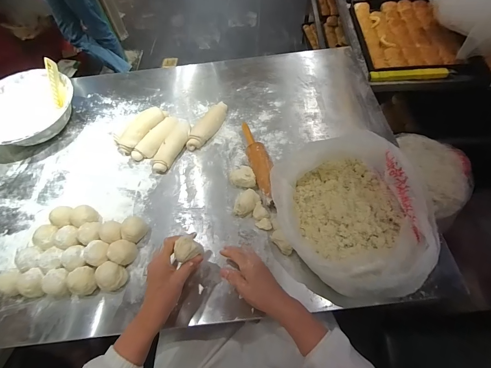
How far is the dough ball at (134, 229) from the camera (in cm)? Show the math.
Edges: (120, 229), (148, 229)
Actual span ≈ 6.2 cm
Span in pixels = 148 − 120 = 28 px
Focal length ≈ 260 px
Distance from the camera = focal length × actual span / span in pixels = 260 × 6.2 / 28 = 57.6 cm
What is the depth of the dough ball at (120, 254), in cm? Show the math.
Edges: (108, 246), (136, 257)
Actual span ≈ 6.4 cm
Span in pixels = √((136 − 108)² + (257 − 246)²) = 30 px
Distance from the camera = focal length × actual span / span in pixels = 260 × 6.4 / 30 = 55.5 cm
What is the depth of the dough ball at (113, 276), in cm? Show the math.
Edges: (94, 276), (128, 276)
Actual span ≈ 7.1 cm
Span in pixels = 128 − 94 = 34 px
Distance from the camera = focal length × actual span / span in pixels = 260 × 7.1 / 34 = 54.3 cm
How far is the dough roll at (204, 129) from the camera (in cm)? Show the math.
Edges: (226, 105), (186, 148)
Actual span ≈ 16.4 cm
Span in pixels = √((226 − 186)² + (148 − 105)²) = 59 px
Distance from the camera = focal length × actual span / span in pixels = 260 × 16.4 / 59 = 72.3 cm
